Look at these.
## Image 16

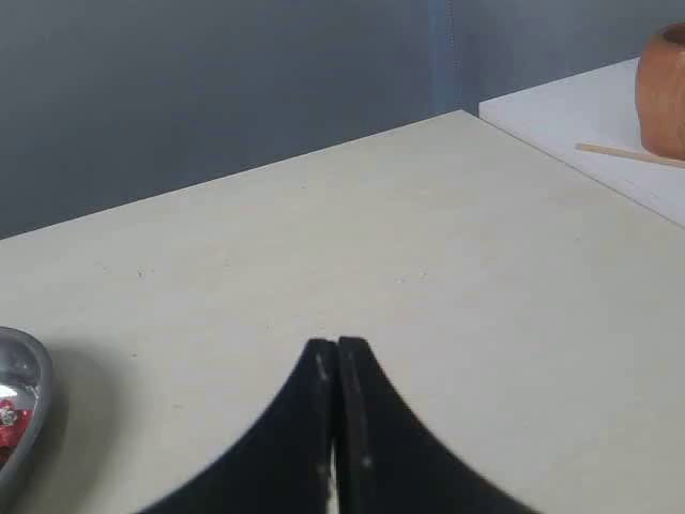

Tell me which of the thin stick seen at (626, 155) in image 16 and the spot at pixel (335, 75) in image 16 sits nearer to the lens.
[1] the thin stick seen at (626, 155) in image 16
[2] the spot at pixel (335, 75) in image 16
[1] the thin stick seen at (626, 155) in image 16
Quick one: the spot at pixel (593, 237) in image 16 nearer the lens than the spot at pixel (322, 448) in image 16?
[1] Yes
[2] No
[2] No
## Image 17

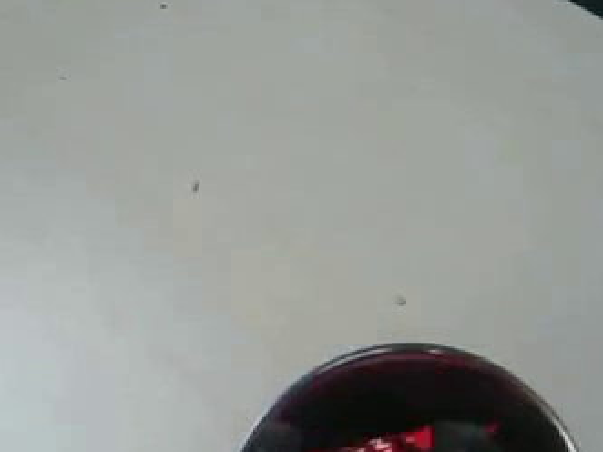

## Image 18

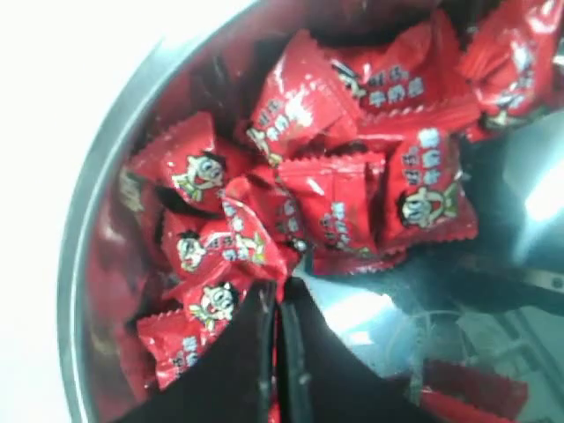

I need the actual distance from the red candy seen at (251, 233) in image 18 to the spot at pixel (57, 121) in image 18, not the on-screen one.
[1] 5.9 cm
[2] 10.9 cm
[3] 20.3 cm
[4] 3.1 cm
[2] 10.9 cm
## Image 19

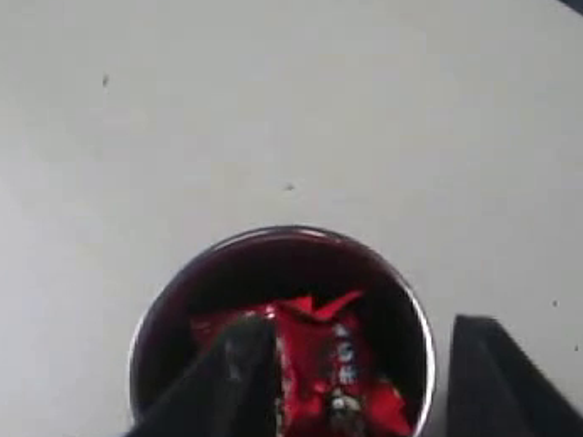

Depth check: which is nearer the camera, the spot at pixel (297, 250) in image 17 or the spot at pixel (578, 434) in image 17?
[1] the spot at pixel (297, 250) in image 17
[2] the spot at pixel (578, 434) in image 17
[2] the spot at pixel (578, 434) in image 17
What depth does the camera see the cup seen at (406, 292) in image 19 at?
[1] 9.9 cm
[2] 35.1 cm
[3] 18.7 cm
[3] 18.7 cm
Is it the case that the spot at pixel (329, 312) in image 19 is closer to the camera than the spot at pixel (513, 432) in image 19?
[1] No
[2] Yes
[1] No
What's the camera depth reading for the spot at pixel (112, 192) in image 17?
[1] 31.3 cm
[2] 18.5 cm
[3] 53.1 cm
[1] 31.3 cm
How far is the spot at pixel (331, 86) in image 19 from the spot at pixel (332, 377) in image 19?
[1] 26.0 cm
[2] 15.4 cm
[2] 15.4 cm
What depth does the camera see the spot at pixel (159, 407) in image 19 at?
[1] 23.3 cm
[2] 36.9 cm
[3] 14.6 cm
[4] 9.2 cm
[4] 9.2 cm
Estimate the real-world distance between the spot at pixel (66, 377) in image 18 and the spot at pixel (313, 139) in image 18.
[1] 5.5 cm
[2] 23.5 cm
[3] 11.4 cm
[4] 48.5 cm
[3] 11.4 cm
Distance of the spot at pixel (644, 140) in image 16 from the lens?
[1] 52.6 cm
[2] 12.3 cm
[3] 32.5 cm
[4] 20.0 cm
[1] 52.6 cm
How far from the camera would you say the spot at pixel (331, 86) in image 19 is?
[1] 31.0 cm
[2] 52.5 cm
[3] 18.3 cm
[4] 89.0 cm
[1] 31.0 cm
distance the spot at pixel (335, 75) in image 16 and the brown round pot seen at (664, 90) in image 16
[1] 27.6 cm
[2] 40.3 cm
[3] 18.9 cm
[2] 40.3 cm
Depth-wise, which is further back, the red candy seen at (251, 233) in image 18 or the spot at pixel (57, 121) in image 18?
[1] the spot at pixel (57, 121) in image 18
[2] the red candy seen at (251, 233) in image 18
[1] the spot at pixel (57, 121) in image 18
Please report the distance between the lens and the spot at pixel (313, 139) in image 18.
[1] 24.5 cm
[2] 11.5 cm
[2] 11.5 cm
